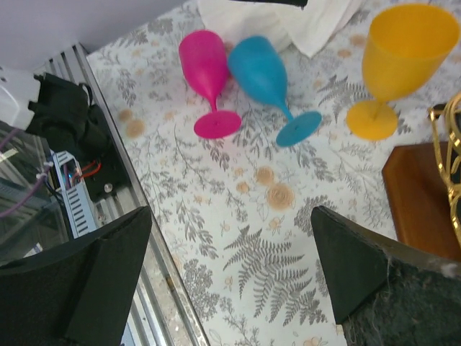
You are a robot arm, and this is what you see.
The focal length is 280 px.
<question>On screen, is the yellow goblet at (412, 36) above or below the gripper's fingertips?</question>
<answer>The yellow goblet at (412, 36) appears above the gripper's fingertips in the 2D image.</answer>
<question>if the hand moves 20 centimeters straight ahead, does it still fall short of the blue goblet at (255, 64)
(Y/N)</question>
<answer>Y</answer>
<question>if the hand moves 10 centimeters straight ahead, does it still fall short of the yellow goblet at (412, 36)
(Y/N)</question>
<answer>Y</answer>
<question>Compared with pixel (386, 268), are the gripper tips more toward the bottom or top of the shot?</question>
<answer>The gripper tips are closer to the top edge than pixel (386, 268).</answer>
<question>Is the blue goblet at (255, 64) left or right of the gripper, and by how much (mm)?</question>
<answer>33 millimeters to the right, roughly.</answer>
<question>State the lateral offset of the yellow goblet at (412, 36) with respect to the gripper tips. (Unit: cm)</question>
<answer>Something like 20.2 centimeters to the right.</answer>
